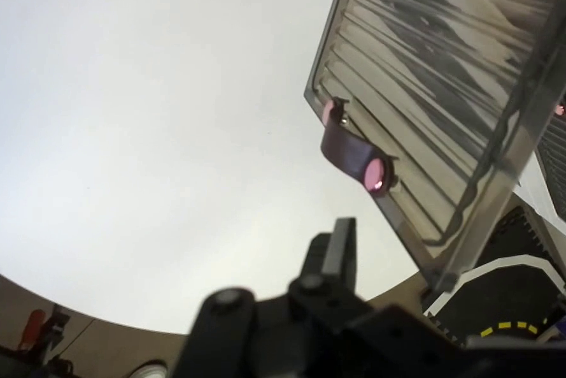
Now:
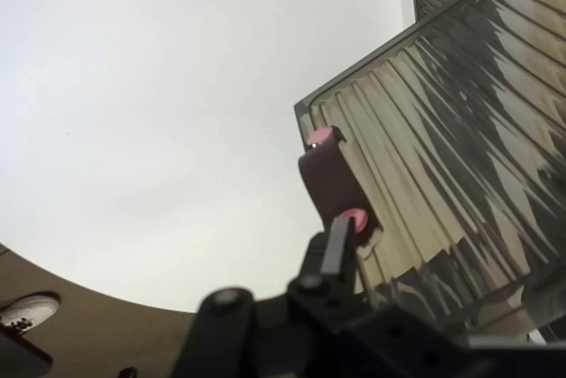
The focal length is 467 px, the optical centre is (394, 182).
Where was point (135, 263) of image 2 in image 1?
[193, 296]
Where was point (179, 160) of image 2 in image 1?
[195, 185]
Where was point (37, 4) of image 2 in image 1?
[18, 74]
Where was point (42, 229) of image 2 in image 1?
[99, 285]
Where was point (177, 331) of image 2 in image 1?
hidden
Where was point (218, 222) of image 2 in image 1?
[253, 236]
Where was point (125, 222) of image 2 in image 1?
[169, 259]
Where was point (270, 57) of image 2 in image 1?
[241, 58]
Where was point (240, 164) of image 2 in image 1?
[253, 172]
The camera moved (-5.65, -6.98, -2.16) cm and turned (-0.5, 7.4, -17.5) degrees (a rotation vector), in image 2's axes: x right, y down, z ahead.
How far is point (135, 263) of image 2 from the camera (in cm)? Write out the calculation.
Same point in image 1: (193, 296)
Lens distortion: small
With the camera's turn undone = (193, 296) rotated by (0.5, -7.4, 17.5) degrees = (91, 220)
Shift in x = 91 - 135 = -44 px
Pixels from centre = 91 - 394 = -303 px
Depth = (focal length · move right - pixels from centre · move ahead) / shift = (467 · (-5.65) - (-303) · (-2.16)) / (-44) = (-2638.55 - 654.48) / (-44) = -3293.03 / (-44) = 74.8 cm
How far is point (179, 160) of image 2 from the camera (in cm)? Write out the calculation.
Same point in image 1: (195, 185)
Lens distortion: small
With the camera's turn undone = (195, 185) rotated by (0.5, -7.4, 17.5) degrees = (130, 107)
Shift in y = 107 - 160 = -53 px
Pixels from centre = 107 - 182 = -75 px
Depth = (focal length · move down - pixels from centre · move ahead) / shift = (467 · (-6.98) - (-75) · (-2.16)) / (-53) = (-3259.66 - 162) / (-53) = -3421.66 / (-53) = 64.6 cm
